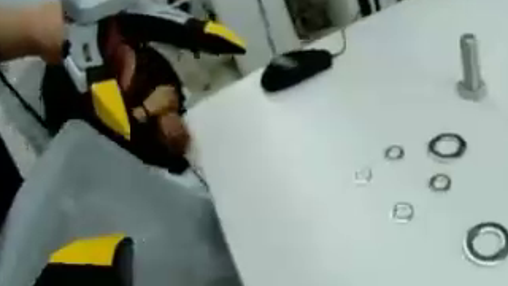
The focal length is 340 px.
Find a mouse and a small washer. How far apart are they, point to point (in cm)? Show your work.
Mouse: pixel (289, 67), depth ~ 46.7 cm
Small washer: pixel (477, 229), depth ~ 20.7 cm
Gap across the image ~ 20.0 cm
Depth gap = 46.7 - 20.7 = 26.0 cm
Straight-line distance = sqrt(gap across the image**2 + depth gap**2) = sqrt(20.0**2 + 26.0**2) = 32.8 cm
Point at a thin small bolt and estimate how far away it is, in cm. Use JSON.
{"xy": [470, 86], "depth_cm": 31.5}
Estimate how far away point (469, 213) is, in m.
0.221
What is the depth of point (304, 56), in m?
0.483
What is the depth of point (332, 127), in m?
0.364
